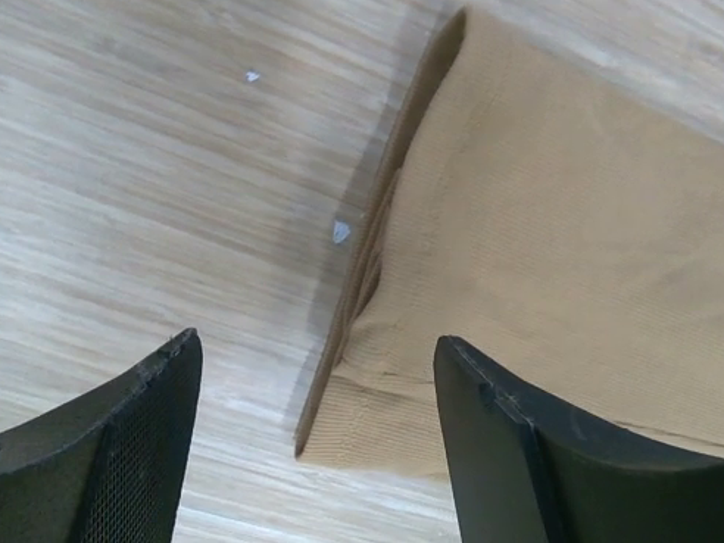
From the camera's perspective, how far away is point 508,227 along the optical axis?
0.705 feet

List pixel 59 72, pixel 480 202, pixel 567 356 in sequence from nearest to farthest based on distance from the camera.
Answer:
pixel 59 72
pixel 480 202
pixel 567 356

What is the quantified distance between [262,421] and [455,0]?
0.537ft

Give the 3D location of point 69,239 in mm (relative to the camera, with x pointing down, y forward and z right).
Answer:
(-11, 189, -98)

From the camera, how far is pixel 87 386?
0.201m

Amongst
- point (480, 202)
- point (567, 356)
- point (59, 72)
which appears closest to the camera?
point (59, 72)

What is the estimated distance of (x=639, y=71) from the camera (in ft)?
0.693

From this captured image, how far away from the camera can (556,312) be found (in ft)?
0.743

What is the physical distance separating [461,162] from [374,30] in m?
0.053

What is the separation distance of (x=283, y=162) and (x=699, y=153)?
155mm

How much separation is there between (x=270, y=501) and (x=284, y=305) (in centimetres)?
8.0

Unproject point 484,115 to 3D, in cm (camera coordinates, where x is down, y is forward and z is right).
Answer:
(-5.4, 20.1, 4.2)

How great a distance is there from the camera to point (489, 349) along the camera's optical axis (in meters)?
0.225

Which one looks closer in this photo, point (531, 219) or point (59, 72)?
point (59, 72)

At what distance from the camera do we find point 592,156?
0.701ft

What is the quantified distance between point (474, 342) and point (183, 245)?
0.373 ft

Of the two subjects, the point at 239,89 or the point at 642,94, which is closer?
the point at 239,89

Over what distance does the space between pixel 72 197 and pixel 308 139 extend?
81 mm

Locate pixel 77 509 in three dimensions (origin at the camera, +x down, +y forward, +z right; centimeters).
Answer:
(3.1, 7.2, -3.7)

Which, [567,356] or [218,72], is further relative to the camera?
[567,356]

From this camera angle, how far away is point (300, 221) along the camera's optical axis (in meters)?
0.202

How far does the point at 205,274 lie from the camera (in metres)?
0.200

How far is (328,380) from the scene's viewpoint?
8.09 inches
